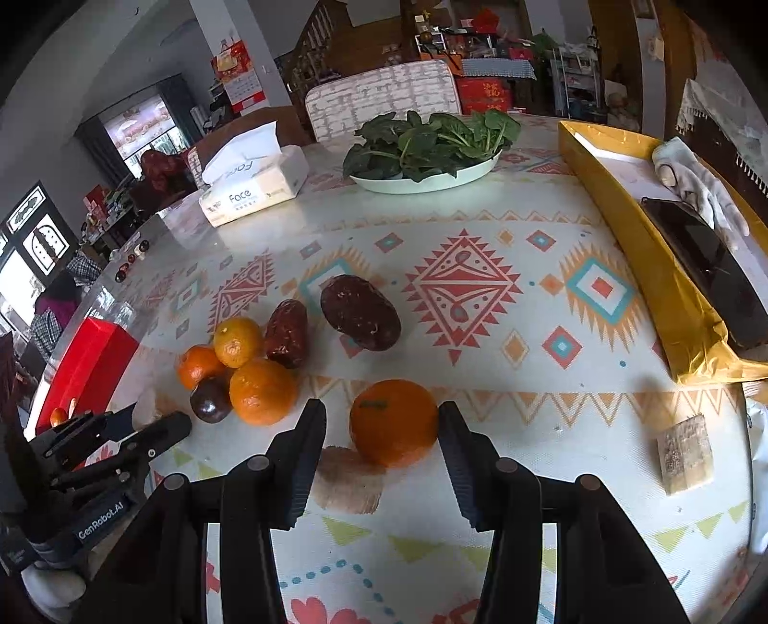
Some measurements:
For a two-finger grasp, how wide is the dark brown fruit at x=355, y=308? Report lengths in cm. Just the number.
2.7
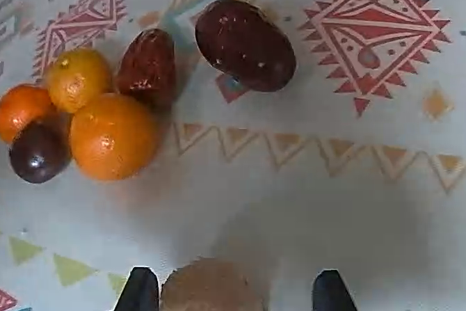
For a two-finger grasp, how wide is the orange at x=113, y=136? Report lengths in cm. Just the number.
3.5
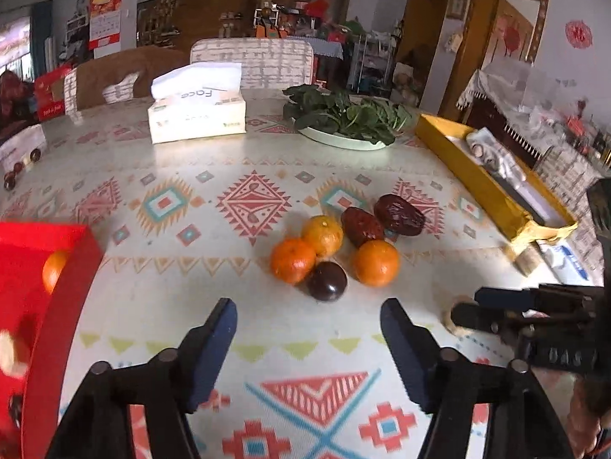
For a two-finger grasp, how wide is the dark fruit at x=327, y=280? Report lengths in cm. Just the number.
2.6
